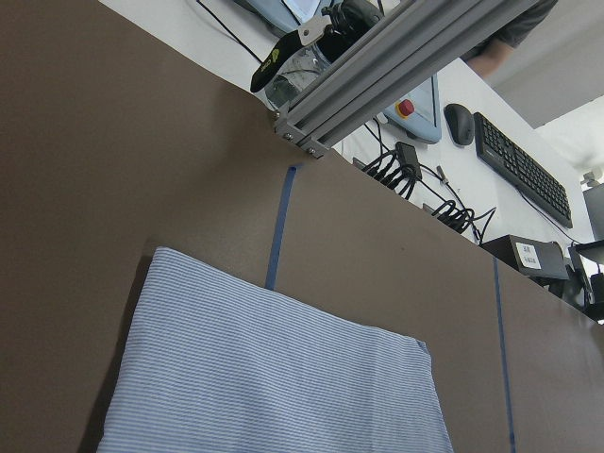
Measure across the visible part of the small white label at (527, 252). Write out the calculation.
Real span ≈ 5.1 cm
Endpoints: (524, 243), (532, 268)
Span in pixels = √((532 - 524)² + (268 - 243)²) = 26 px
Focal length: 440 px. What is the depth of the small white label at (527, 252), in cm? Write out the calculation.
Depth = focal length × real span / span in pixels = 440 × 5.1 / 26 = 86.3 cm
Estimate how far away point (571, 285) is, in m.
1.02
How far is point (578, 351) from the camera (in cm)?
77.8
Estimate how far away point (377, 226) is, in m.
0.54
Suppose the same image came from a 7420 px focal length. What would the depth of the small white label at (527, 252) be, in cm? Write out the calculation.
Depth = focal length × real span / span in pixels = 7420 × 5.1 / 26 = 1455.5 cm
